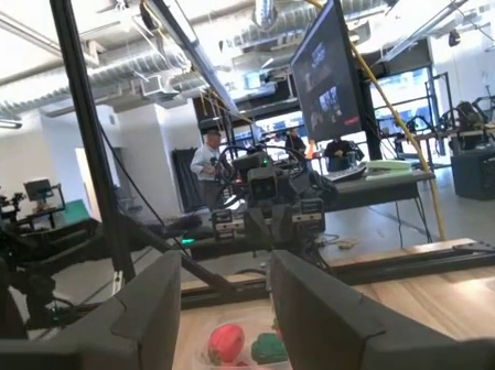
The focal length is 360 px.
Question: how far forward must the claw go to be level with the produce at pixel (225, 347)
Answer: Around 287 mm

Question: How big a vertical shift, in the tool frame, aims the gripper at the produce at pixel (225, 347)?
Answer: Down: 300 mm

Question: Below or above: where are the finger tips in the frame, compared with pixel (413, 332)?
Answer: Above

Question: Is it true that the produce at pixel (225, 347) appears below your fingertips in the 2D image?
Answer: Yes

